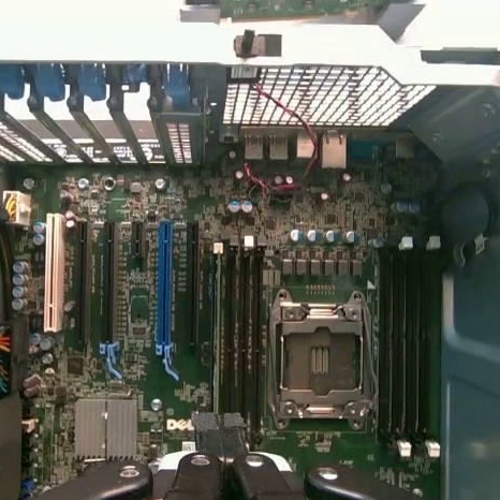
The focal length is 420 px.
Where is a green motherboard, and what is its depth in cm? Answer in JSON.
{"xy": [143, 228], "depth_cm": 31.4}
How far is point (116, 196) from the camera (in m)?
0.321
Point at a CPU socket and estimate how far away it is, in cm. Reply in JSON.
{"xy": [318, 376], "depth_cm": 31.3}
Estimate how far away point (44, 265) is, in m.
0.318
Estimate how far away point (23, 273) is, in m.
0.315
